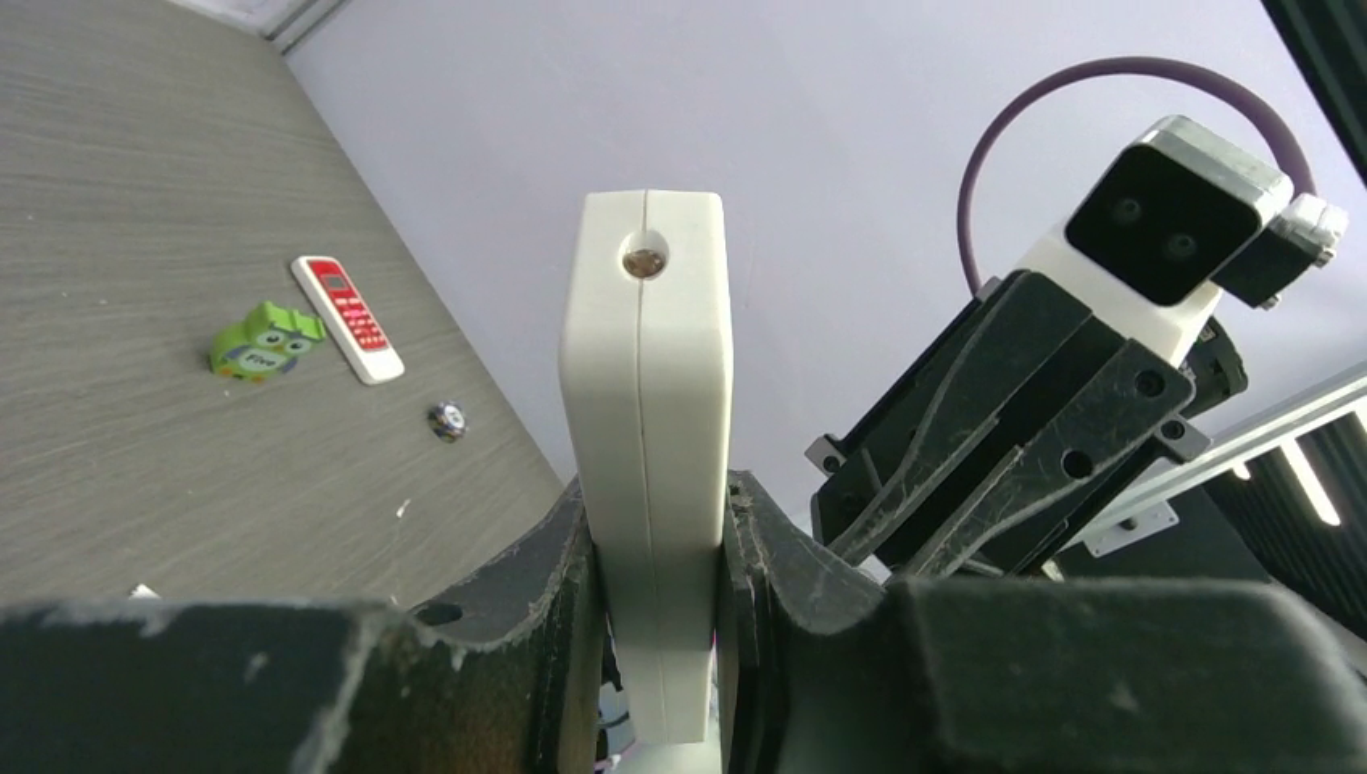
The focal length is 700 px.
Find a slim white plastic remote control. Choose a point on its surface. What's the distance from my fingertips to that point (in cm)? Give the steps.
Where the fingertips would meet: pixel (668, 475), depth ≈ 14.9 cm
Slim white plastic remote control: pixel (319, 273), depth ≈ 64.3 cm
Ahead = object depth - fingertip depth = 64.3 - 14.9 = 49.4 cm
Right of the fingertips ≈ -33.4 cm
Down from the fingertips ≈ -12.6 cm
Distance = √(ahead² + right² + down²) = √(49.4² + (-33.4)² + (-12.6)²) = 60.9 cm
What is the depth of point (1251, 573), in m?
0.863
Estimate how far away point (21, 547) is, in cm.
34.1
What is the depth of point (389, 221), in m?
0.881
